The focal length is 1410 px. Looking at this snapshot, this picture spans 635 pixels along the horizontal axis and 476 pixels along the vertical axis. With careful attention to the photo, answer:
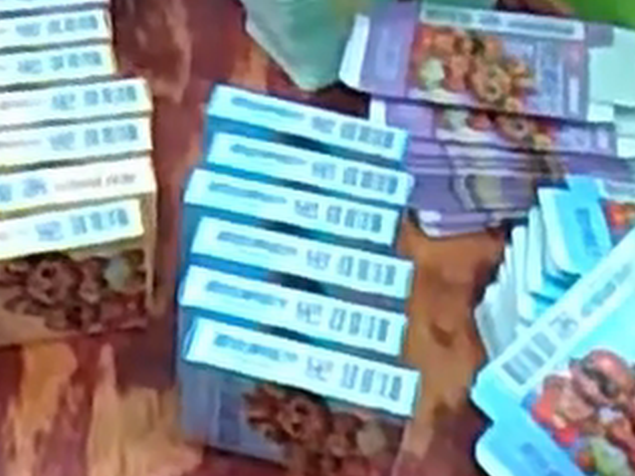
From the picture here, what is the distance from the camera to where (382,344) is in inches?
22.66

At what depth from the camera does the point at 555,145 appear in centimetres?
70.4

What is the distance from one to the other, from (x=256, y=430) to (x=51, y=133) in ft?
0.549

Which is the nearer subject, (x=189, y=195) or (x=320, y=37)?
(x=189, y=195)

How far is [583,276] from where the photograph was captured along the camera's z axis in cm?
63.0

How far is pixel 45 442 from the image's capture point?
0.607 metres

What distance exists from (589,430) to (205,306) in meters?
0.173

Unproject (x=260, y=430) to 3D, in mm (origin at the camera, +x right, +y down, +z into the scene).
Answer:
(-24, 80, 582)

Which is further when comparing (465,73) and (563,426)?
(465,73)

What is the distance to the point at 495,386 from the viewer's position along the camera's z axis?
60.9 cm

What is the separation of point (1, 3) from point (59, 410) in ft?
0.693

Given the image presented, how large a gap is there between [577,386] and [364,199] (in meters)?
0.122

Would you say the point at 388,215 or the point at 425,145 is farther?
the point at 425,145

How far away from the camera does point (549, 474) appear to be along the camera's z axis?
1.980 feet

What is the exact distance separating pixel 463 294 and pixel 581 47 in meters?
0.159

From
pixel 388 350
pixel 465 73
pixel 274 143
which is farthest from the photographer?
pixel 465 73

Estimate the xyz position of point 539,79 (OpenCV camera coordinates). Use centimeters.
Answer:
(11.2, -8.0, 72.3)

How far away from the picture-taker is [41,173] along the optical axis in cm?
61.8

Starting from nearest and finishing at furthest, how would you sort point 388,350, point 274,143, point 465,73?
point 388,350 < point 274,143 < point 465,73

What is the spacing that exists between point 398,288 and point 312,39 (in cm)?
21.5

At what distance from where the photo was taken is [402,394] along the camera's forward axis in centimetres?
56.2

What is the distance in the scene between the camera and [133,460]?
0.603 metres

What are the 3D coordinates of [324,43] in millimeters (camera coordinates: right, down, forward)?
(4, -105, 764)
